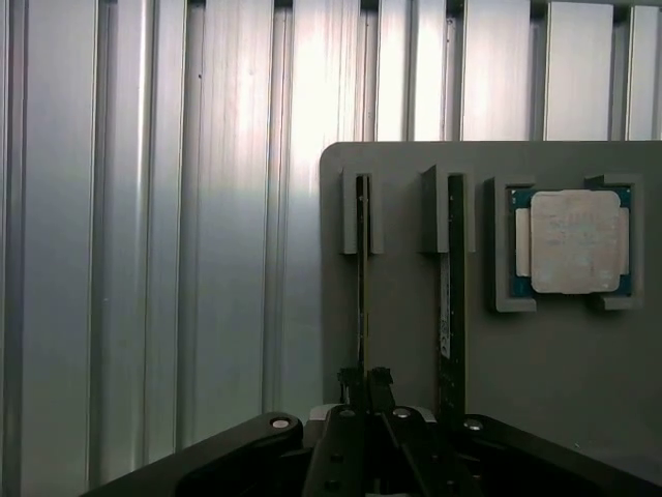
Could you estimate how far the point at (427, 243) is from the camera, in mm? Leave out the unit.
172

Could you estimate how far the point at (275, 90) is from the camera, in mm? Leave out the unit.
188

Could you estimate how far the point at (463, 422) is from the camera, in mm? Leave out the unit.
102

Could you estimate how far the point at (394, 444) is from the camera, in mm? Leave out the unit.
94

Could you estimate how far the point at (142, 377) is from the camera, in mm? Leave out the unit.
186

Could you estimate how far the point at (437, 370) is from the camera, in mm? Leave out the unit.
180

How far away does the point at (561, 191) sit from the point where this was shot, in mm? Leave out the unit.
168

Please give distance of the point at (142, 377) from the point at (463, 422). Give it in mm. Leave out the unit.
147

